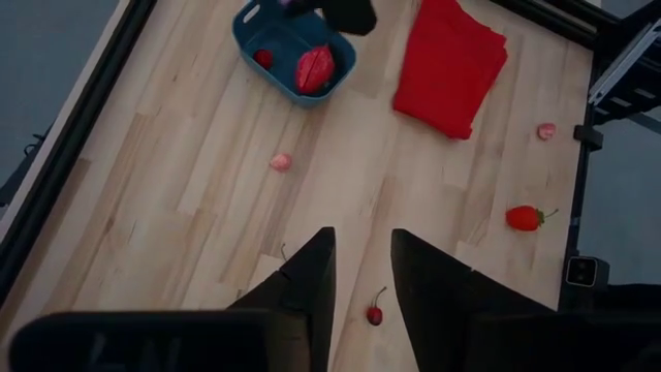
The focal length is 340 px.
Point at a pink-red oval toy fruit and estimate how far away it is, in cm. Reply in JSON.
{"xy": [315, 68], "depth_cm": 45.4}
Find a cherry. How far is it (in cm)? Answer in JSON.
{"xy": [375, 314], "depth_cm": 44.5}
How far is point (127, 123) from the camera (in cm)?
42.8
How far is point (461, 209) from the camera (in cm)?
51.8
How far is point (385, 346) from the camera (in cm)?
45.6
